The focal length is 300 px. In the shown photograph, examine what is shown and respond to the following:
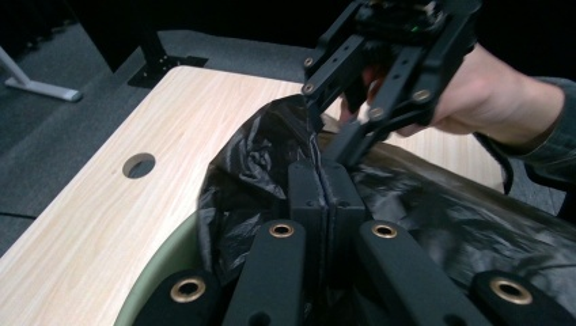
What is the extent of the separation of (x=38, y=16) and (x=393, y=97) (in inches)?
100.88

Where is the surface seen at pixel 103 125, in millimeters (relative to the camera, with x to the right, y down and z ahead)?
(-905, -185, 1440)

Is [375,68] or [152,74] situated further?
[152,74]

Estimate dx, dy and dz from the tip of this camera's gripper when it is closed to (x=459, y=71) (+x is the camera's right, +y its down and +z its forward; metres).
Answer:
(0.101, -0.067, 0.075)

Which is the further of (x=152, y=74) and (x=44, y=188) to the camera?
(x=152, y=74)

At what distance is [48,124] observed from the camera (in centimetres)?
147.3

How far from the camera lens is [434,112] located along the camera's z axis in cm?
15.9

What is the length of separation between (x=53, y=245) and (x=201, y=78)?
1.182 ft

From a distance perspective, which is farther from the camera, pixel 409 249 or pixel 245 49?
pixel 245 49

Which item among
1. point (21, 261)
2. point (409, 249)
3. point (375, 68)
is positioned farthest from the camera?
point (21, 261)

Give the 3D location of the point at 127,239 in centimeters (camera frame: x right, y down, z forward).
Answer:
(-20.7, 9.9, 37.7)

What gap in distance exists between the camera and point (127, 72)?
169.6 centimetres

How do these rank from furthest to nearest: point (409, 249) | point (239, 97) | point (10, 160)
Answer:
point (10, 160) > point (239, 97) > point (409, 249)

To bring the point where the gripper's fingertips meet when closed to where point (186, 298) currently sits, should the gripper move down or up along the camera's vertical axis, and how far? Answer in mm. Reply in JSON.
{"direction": "down", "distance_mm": 19}

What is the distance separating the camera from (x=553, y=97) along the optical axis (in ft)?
0.712

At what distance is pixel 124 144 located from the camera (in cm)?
47.8

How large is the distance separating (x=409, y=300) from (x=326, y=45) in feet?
0.527

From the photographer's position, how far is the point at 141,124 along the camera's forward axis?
0.503m

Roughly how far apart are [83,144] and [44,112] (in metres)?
0.394

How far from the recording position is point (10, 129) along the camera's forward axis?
146.1 cm

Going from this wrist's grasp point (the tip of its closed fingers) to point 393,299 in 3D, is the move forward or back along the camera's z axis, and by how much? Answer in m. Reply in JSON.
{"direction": "back", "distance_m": 0.059}

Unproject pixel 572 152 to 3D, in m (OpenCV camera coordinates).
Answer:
(0.223, -0.008, 0.229)

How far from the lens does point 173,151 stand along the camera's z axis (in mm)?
463

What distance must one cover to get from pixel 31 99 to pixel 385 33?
205.2cm

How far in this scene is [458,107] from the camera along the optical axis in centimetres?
19.4

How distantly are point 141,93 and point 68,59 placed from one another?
2.240ft

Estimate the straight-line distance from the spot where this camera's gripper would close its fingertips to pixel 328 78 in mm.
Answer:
78
